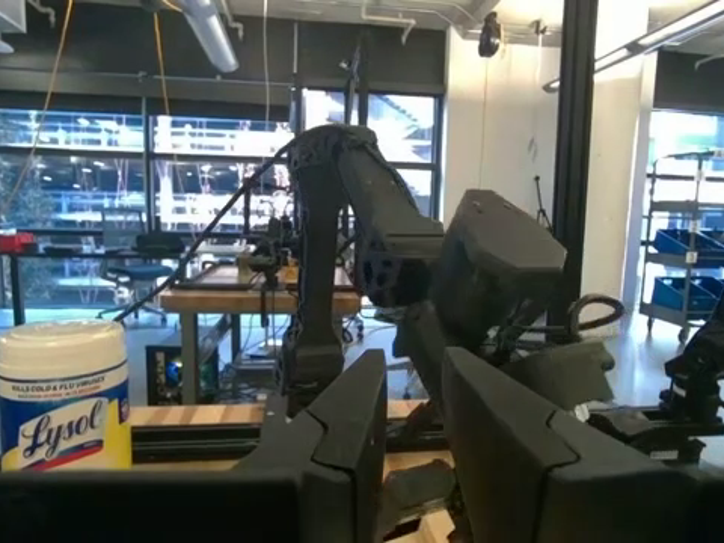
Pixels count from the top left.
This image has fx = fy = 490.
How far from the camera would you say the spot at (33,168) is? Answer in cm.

about 413.4 centimetres

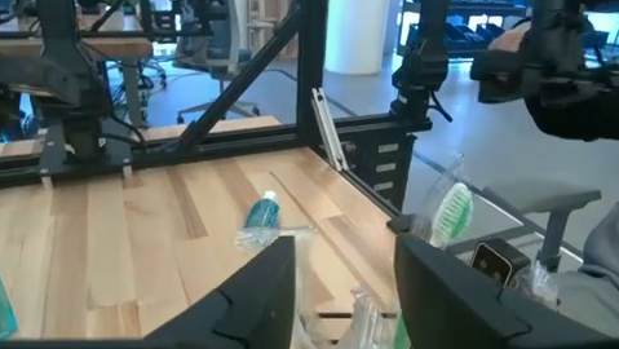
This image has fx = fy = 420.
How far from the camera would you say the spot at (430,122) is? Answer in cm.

about 86.0 centimetres

